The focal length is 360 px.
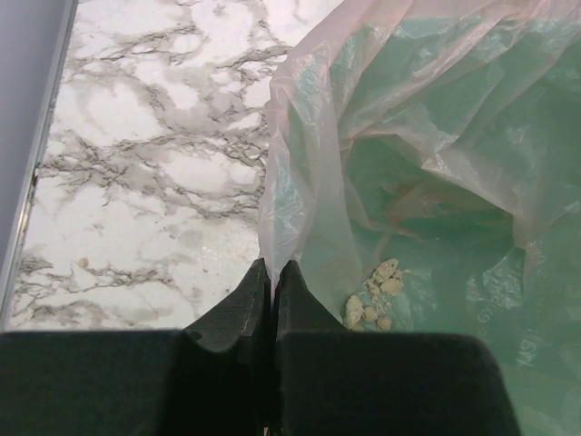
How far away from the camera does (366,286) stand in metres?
0.316

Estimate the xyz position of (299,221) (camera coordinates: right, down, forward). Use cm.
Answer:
(0.2, 0.0, 12.8)

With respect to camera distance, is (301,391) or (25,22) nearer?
(301,391)

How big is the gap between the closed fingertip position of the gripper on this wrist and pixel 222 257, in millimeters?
252

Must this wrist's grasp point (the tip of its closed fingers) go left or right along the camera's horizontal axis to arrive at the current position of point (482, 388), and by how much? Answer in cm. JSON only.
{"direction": "right", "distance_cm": 2.3}

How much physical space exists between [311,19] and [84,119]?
0.305m

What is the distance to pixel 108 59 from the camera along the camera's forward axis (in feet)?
1.460

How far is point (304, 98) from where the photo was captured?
0.132 m

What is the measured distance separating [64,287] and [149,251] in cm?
10.4

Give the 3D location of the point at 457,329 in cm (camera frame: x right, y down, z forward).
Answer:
(13.5, 8.7, 28.9)

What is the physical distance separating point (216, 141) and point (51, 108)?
0.728ft

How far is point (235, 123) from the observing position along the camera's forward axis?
41.7cm

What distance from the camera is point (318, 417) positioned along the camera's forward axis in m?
0.029

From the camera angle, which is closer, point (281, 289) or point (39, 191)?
point (281, 289)

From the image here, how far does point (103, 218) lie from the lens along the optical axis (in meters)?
0.407

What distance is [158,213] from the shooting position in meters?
0.404

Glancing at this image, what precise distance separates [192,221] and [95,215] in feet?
0.377

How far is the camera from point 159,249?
1.300ft

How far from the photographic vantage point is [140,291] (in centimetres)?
38.9

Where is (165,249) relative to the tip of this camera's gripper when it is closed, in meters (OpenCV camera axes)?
(-0.136, 0.011, 0.247)

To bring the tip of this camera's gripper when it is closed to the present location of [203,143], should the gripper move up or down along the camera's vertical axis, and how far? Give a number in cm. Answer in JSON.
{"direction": "up", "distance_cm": 11.1}

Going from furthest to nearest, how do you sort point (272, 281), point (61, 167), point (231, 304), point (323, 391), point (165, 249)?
point (61, 167), point (165, 249), point (272, 281), point (231, 304), point (323, 391)

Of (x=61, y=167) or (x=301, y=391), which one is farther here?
(x=61, y=167)

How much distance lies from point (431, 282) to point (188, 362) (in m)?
0.302

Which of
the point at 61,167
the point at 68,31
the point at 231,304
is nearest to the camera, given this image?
the point at 231,304

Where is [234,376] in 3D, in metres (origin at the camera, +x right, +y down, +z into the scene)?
(-0.008, 0.021, 0.048)

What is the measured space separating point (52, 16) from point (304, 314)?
0.591 meters
